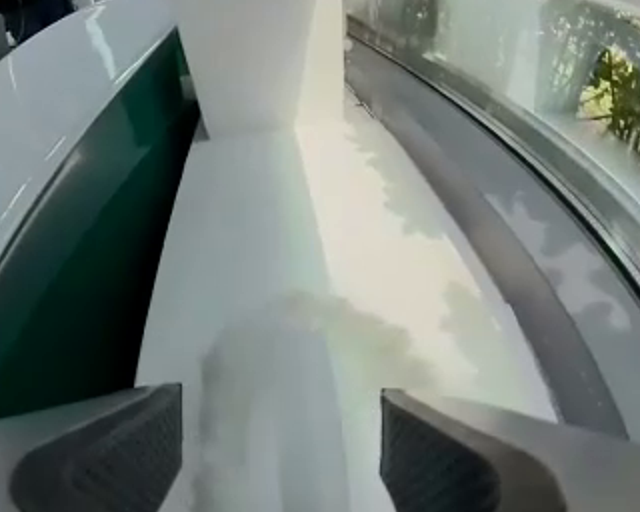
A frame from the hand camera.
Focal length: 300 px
**Please tell me the depth of the spot at pixel (353, 353) as seen from the camera. In inches, please.**
That's 7.4 inches.

**For this image, determine the depth of the white ledge at (239, 239). In inches, please.**
It's roughly 10.0 inches from the lens.

**Tell me if the spot at pixel (219, 79) is beyond 9 inches from the camera.**
Yes

**The spot at pixel (233, 427) or the spot at pixel (469, 55), farther from camera?**
The farther one is the spot at pixel (469, 55).

**For this image, determine the depth of the spot at pixel (357, 245). In inches, please.**
9.7 inches from the camera.

**If I drew a straight line from the white ledge at (239, 239) to the spot at pixel (353, 353), how long would it be? In inches, please.**
Approximately 5.4 inches.

**Report the depth value at the spot at pixel (21, 399). In inches, please.**
The depth is 5.3 inches.

**Estimate how far from the lens the spot at pixel (451, 381) is. In inches, please.**
6.9 inches or so.

